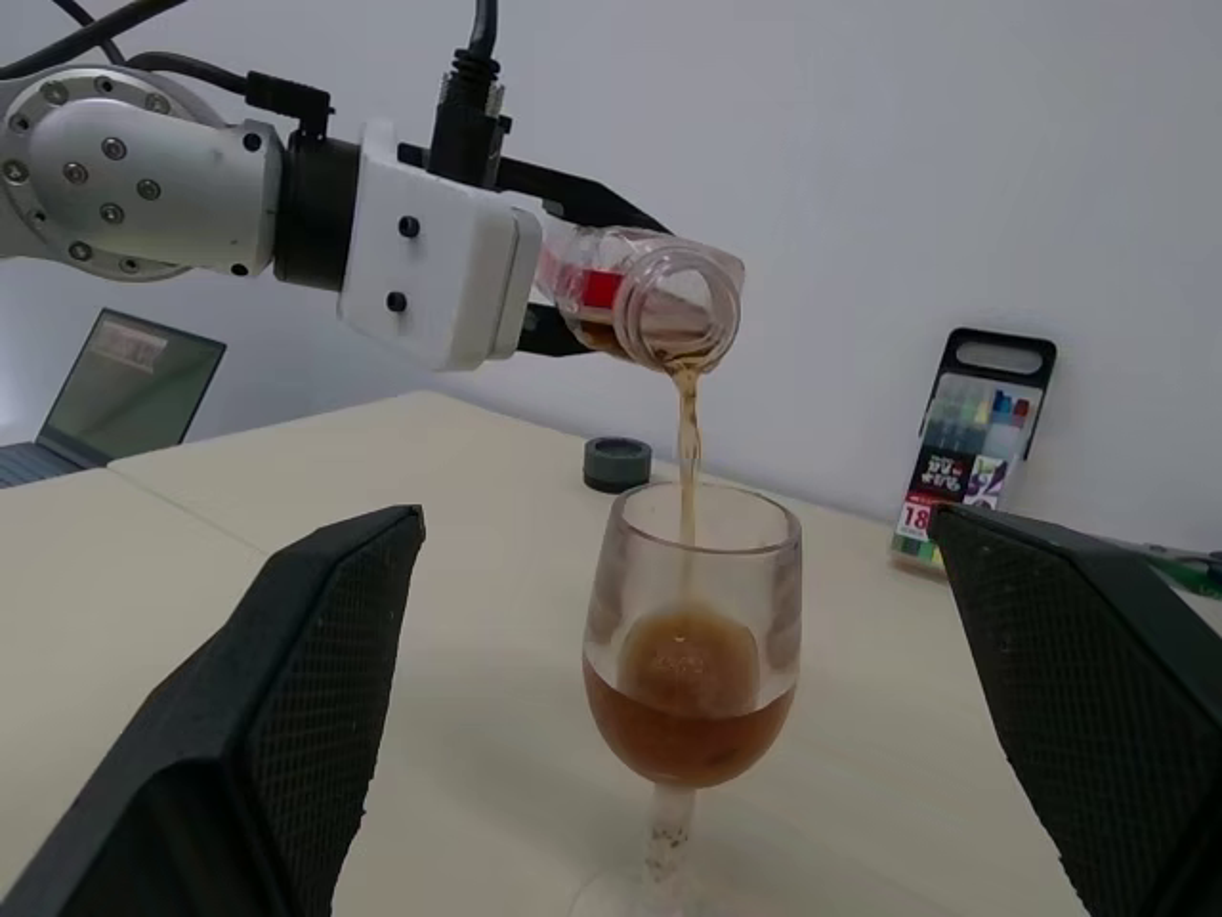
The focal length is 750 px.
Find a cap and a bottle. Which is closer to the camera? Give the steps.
Cap: pixel (617, 467), depth: about 67.0 cm
Bottle: pixel (646, 297), depth: about 22.8 cm
Depths: 22.8 < 67.0
Closer to the camera: bottle
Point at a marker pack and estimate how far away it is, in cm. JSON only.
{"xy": [990, 383], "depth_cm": 57.6}
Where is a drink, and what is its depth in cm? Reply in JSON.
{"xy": [680, 715], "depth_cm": 21.6}
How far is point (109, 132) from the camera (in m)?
0.197
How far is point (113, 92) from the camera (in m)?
0.200
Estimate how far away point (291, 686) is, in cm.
6.4
